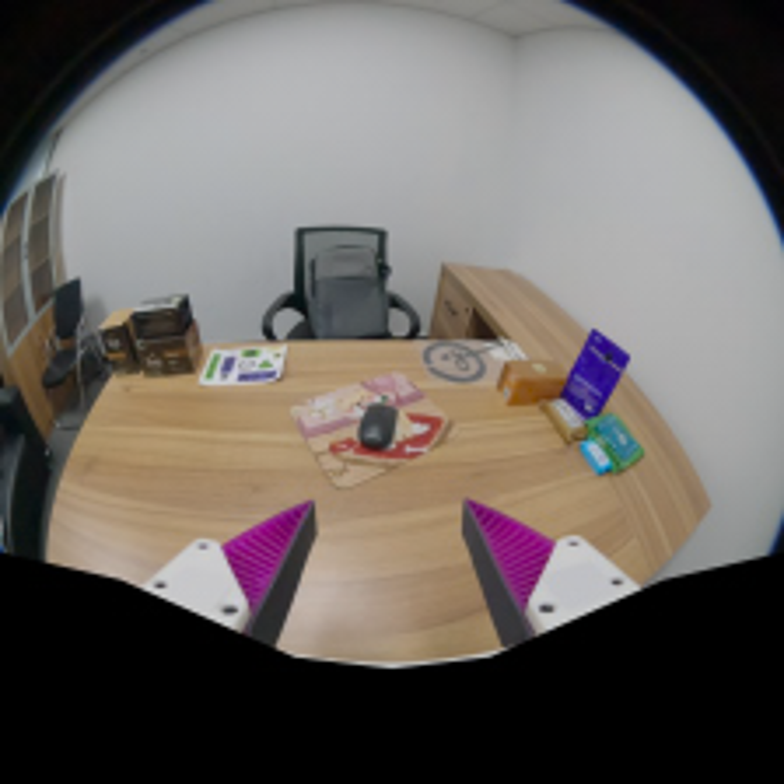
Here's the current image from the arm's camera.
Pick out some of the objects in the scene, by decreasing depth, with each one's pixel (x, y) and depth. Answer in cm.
grey backpack: [348, 299]; 121.5 cm
black office chair: [341, 274]; 120.2 cm
brown cardboard box: [523, 383]; 60.6 cm
blue packet: [600, 365]; 58.5 cm
brown cardboard box: [169, 355]; 54.1 cm
green packet: [621, 446]; 54.1 cm
blue packet: [593, 453]; 53.3 cm
black computer mouse: [379, 421]; 52.4 cm

